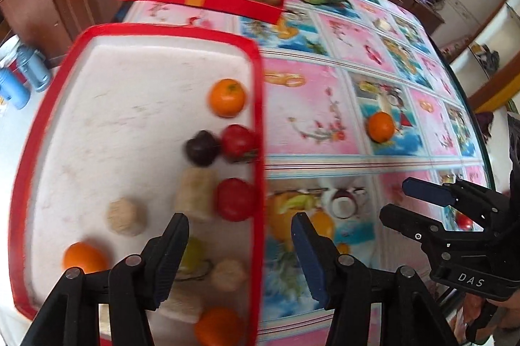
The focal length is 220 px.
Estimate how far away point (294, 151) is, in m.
0.21
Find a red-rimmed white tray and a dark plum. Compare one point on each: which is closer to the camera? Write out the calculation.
Red-rimmed white tray: at (258, 111), depth ≈ 19.0 cm
Dark plum: at (202, 147), depth ≈ 16.5 cm
Depths: 16.5 < 19.0
Answer: dark plum
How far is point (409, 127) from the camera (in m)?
0.25
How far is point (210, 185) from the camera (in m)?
0.15
